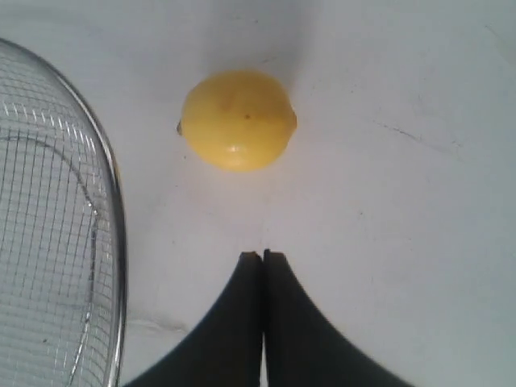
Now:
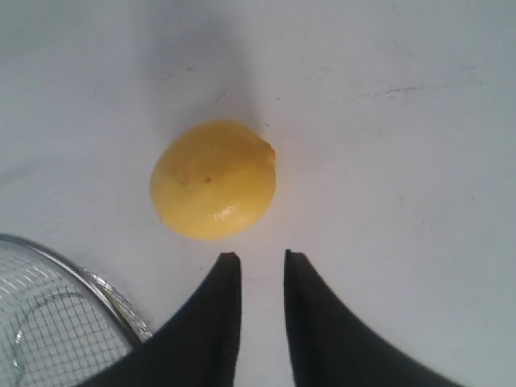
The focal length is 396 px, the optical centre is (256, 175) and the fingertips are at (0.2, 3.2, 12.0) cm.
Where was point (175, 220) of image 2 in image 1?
[195, 133]
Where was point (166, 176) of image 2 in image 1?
[209, 96]
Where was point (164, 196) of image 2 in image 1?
[199, 111]
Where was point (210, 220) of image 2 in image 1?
[222, 149]
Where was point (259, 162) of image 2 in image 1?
[286, 126]
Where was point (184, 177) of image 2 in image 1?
[227, 105]
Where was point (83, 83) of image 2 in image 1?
out of view
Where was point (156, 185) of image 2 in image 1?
[193, 99]
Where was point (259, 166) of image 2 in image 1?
[285, 129]
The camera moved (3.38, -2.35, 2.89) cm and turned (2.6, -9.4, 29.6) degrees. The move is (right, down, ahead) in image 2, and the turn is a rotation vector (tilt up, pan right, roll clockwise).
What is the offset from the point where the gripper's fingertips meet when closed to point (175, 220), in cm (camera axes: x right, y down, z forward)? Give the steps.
In image 1: (195, 133)
Lens distortion: small
Without the rotation = (195, 133) rotated by (-2.6, 9.4, -29.6) degrees = (250, 170)
Parallax in x = 250 - 175 = 75 px
Pixels from centre = 250 - 256 = -6 px
Depth = (focal length · move right - pixels from centre · move ahead) / parallax = (396 · 3.38 - (-6) · 2.89) / 75 = (1338.48 - (-17.34)) / 75 = 1355.82 / 75 = 18.1 cm
Right of the camera = (x - centre x) · depth / focal length = (175 - 256) · 18.1 / 396 = -3.7 cm
Down from the camera = (y - centre y) · depth / focal length = (220 - 175) · 18.1 / 396 = 2.1 cm
Offset = (right, down, depth) - fingertips = (-3.7, 2.1, 18.1) - (0.2, 3.2, 12.0) = (-3.9, -1.1, 6.1) cm
If I closed now, would that point be between the fingertips? no
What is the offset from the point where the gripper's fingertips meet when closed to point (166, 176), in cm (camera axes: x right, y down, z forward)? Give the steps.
In image 1: (209, 96)
Lens distortion: small
Without the rotation = (209, 96) rotated by (-2.6, 9.4, -29.6) degrees = (244, 131)
Parallax in x = 244 - 166 = 78 px
Pixels from centre = 244 - 256 = -12 px
Depth = (focal length · move right - pixels from centre · move ahead) / parallax = (396 · 3.38 - (-12) · 2.89) / 78 = (1338.48 - (-34.68)) / 78 = 1373.16 / 78 = 17.6 cm
Right of the camera = (x - centre x) · depth / focal length = (166 - 256) · 17.6 / 396 = -4.0 cm
Down from the camera = (y - centre y) · depth / focal length = (176 - 175) · 17.6 / 396 = 0.0 cm
Offset = (right, down, depth) - fingertips = (-4.0, 0.0, 17.6) - (0.2, 3.2, 12.0) = (-4.2, -3.2, 5.6) cm
If I closed now, would that point be between the fingertips? no
